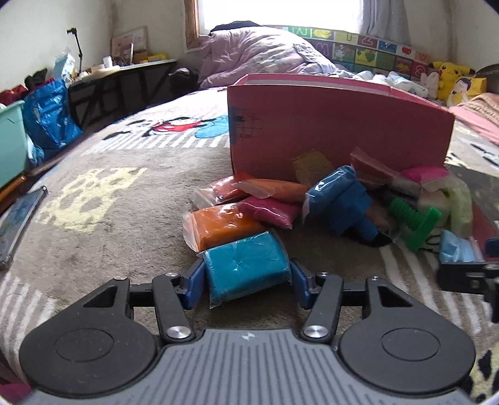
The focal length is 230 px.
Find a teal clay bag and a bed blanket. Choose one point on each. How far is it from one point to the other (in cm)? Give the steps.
Teal clay bag: pixel (246, 268), depth ~ 12.6 cm
Bed blanket: pixel (103, 199), depth ~ 23.2 cm
Gap across the image ~ 17.1 cm
Depth gap = 23.2 - 12.6 = 10.6 cm
Distance = sqrt(gap across the image**2 + depth gap**2) = sqrt(17.1**2 + 10.6**2) = 20.1 cm
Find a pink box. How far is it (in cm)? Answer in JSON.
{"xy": [337, 125], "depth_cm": 20.7}
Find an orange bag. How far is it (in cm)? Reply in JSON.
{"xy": [225, 226], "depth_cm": 17.1}
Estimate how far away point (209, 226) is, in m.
0.173
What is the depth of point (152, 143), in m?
0.387
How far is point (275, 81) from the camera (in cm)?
36.2
